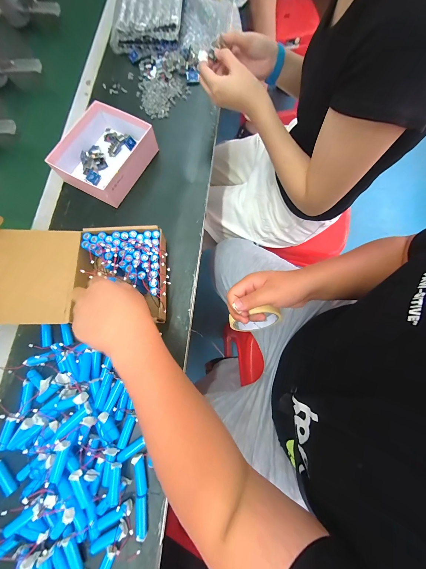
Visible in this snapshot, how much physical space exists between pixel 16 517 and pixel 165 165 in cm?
64.0

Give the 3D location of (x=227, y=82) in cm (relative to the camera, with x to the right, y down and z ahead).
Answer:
(2.4, -34.5, 38.6)

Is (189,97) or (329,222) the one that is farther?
(329,222)

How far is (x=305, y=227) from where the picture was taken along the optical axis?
614mm

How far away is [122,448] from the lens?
0.348m

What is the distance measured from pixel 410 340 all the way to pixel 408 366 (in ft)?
0.081

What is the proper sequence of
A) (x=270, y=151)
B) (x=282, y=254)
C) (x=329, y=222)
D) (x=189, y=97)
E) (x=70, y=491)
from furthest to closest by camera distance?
(x=282, y=254), (x=329, y=222), (x=189, y=97), (x=270, y=151), (x=70, y=491)

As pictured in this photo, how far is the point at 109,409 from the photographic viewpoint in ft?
1.153

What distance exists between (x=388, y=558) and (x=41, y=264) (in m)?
0.513

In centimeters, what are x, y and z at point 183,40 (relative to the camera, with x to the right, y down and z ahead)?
(-7.3, -60.1, 55.8)

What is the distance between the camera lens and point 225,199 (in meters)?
0.664

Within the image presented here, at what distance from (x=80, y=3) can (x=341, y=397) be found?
3.728 ft

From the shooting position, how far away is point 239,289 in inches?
13.69

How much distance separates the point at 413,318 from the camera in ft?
0.723

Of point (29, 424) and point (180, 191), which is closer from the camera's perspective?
point (29, 424)

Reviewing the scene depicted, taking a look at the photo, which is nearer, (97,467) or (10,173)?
(97,467)

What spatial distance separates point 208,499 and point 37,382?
1.016 ft

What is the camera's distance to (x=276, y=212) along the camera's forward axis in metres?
0.616

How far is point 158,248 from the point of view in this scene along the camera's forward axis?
38.0 cm

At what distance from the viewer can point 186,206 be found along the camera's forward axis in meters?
0.472

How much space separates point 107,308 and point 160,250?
14.1 centimetres

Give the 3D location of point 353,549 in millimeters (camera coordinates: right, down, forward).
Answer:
(108, 203, 173)

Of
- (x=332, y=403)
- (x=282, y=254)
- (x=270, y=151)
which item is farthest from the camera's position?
(x=282, y=254)
